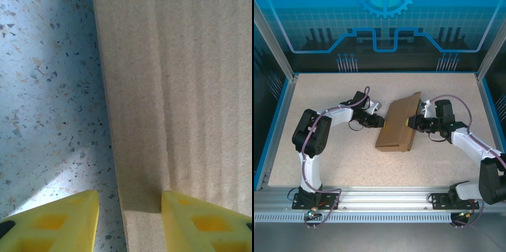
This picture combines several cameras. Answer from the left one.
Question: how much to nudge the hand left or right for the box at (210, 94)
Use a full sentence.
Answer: The horizontal offset in the image from the tool tip to the box at (210, 94) is 0.040 m to the right.

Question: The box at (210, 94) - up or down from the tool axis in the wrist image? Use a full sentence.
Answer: Judging by the wrist camera, the tool tip reaches alignment with the box at (210, 94) by moving up.

